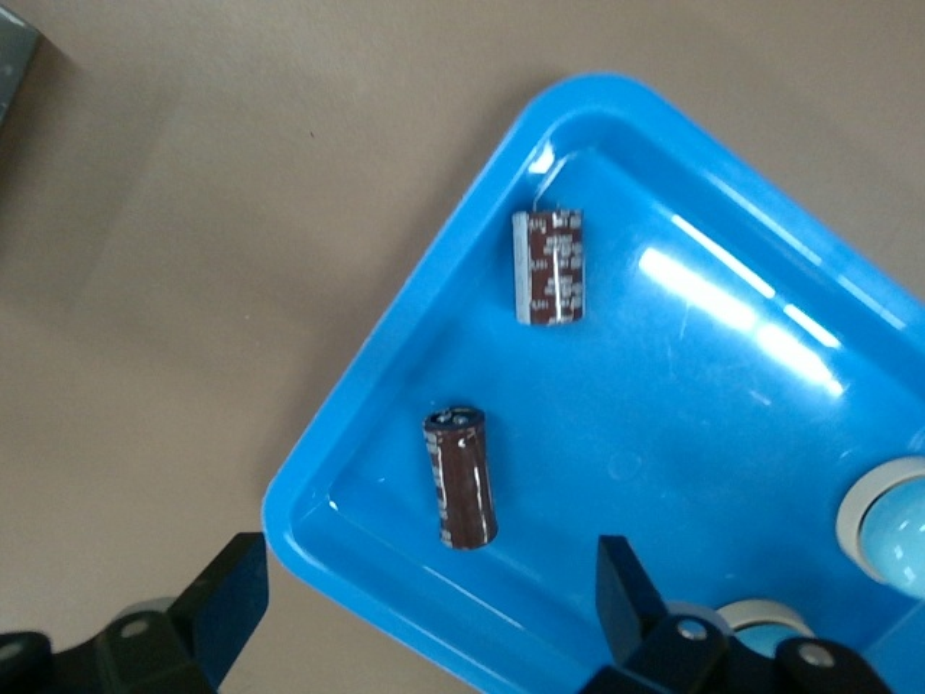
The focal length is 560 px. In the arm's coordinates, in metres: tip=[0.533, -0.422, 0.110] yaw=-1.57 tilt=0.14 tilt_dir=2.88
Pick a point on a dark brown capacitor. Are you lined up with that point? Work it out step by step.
Dark brown capacitor: pixel (454, 433)
Where the gripper would land: (451, 450)
Gap right in the image ≈ 0.001 m
Gap up in the image ≈ 0.008 m
Image right, in the arm's axes = (cos(yaw), sin(yaw)) = (cos(-1.57), sin(-1.57)) = (0.001, -1.000)
Image up, in the arm's axes = (-sin(yaw), cos(yaw)) = (1.000, 0.001)
Move = gap right × image right + gap up × image up = 0.001 × (0.001, -1.000) + 0.008 × (1.000, 0.001) = (0.008, -0.001) m
New position = tip + move = (0.533, -0.422) + (0.008, -0.001) = (0.541, -0.423) m
Distance to move = √(0.008² + (-0.001)²) = 0.008 m
Lined up (within 0.02 m)? 0.008 < 0.02, so yes
